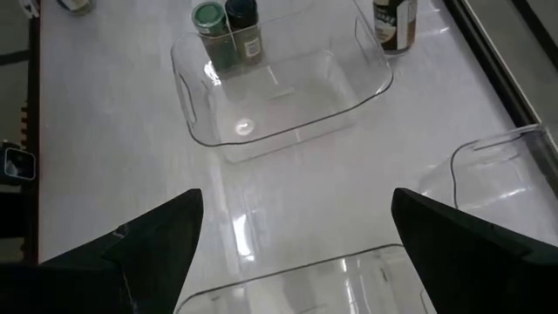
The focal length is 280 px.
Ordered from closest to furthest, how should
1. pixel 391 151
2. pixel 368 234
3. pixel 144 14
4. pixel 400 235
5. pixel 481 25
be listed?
pixel 400 235, pixel 368 234, pixel 391 151, pixel 481 25, pixel 144 14

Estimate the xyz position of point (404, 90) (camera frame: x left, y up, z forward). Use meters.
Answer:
(-0.203, 0.106, 0.451)

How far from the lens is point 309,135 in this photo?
1.429 ft

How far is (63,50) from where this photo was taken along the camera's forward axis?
1.671 ft

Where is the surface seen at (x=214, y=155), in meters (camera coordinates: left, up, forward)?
(0.094, 0.002, 0.433)

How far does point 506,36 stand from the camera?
1452 millimetres

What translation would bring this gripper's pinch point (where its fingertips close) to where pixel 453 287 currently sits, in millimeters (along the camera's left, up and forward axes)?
(-39, -18, -30)

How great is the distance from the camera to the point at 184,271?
8.9 cm

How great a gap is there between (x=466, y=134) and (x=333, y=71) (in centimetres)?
22.3

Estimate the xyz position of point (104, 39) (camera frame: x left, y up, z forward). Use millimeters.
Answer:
(313, 212, 511)

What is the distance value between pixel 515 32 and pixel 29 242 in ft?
6.73

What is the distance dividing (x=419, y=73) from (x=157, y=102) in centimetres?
42.9

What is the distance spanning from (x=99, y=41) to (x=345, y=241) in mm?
539

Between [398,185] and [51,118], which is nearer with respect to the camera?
[398,185]

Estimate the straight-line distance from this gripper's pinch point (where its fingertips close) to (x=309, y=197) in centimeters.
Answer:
30.2

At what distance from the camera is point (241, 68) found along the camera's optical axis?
0.47 metres

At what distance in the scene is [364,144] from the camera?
1.399ft

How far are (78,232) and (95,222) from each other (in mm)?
28

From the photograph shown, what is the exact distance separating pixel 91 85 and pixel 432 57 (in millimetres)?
575

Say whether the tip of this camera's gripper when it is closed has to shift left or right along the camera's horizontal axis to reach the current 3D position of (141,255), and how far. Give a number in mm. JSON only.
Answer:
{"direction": "left", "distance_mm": 41}

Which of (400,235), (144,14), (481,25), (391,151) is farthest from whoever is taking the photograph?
(144,14)

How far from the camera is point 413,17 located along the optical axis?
1.334 feet

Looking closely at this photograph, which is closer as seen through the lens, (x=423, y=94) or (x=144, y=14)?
(x=423, y=94)

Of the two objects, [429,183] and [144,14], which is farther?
[144,14]

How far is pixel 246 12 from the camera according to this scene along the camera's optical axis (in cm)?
38.1

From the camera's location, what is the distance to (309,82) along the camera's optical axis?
464mm

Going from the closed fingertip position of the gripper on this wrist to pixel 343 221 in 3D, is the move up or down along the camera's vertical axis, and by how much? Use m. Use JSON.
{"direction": "down", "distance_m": 0.070}
